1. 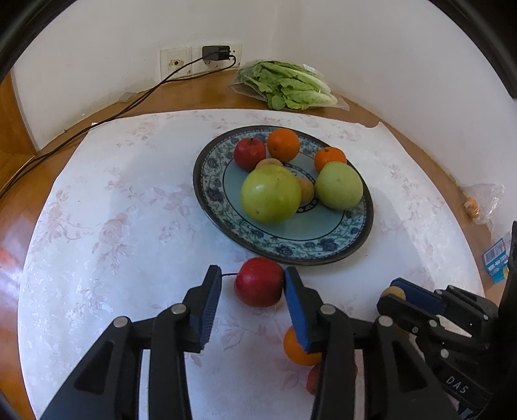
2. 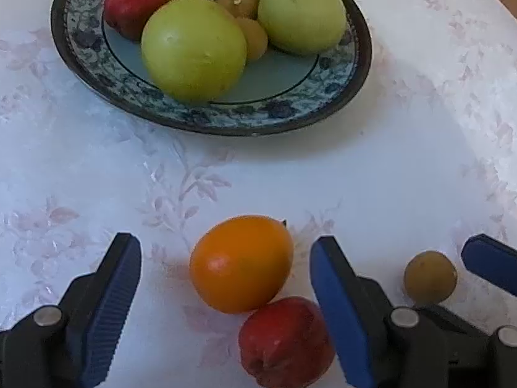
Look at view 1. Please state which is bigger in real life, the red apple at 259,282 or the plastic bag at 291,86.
plastic bag
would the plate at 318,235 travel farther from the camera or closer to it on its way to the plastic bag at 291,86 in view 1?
farther
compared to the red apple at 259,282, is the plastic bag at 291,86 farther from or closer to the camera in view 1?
farther
